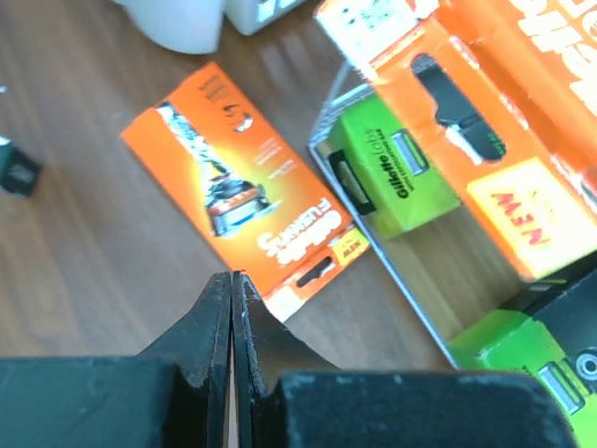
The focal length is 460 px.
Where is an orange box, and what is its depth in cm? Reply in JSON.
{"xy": [243, 186], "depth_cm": 36.0}
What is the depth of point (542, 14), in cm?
11.2
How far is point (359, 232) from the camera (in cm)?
36.0
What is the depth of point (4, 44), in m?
0.404
